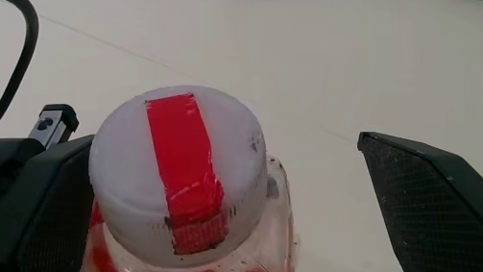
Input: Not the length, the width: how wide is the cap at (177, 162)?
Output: 4 centimetres
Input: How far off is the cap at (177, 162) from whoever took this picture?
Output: 8 centimetres
